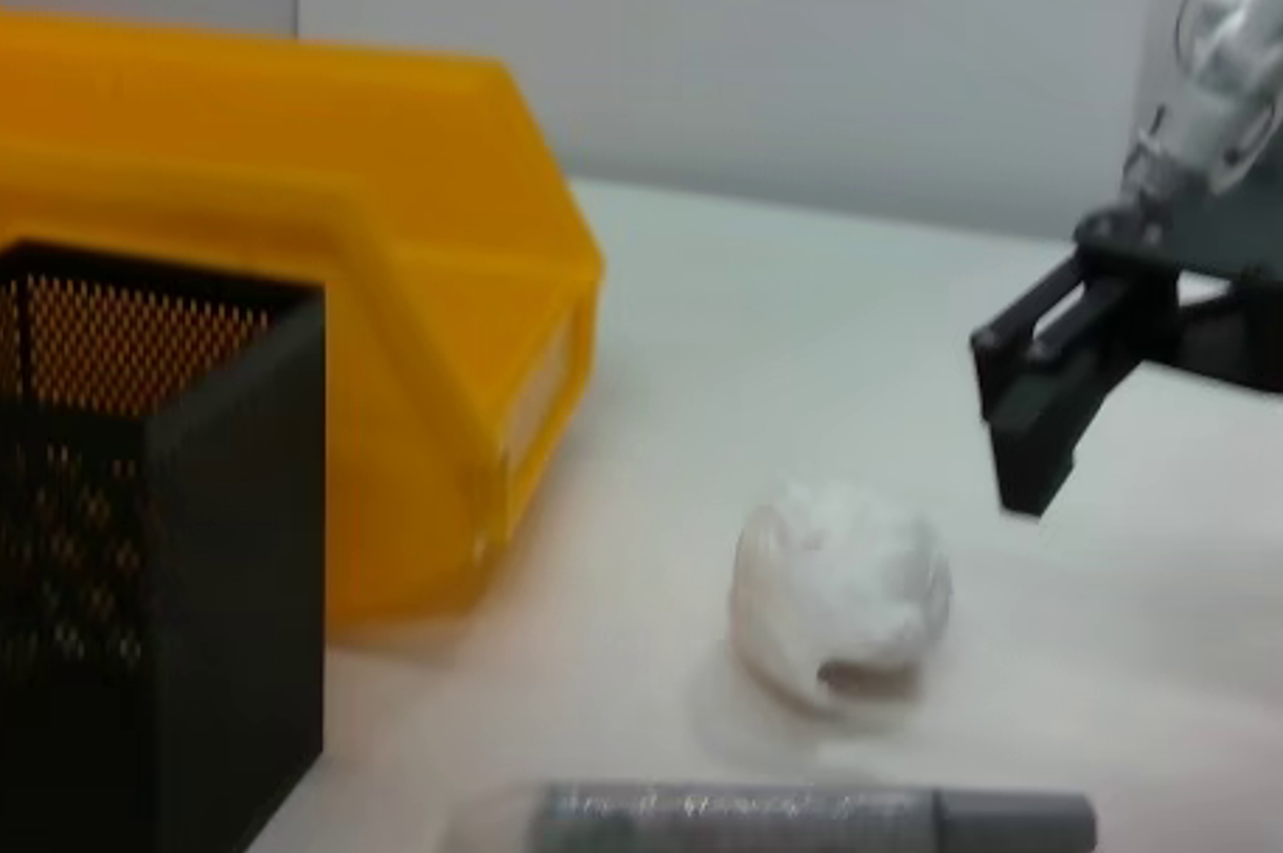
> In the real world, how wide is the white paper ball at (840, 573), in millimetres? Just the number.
49
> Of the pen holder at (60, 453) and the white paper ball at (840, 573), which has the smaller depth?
pen holder
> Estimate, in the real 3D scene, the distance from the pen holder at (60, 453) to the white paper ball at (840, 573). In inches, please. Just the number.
7.3
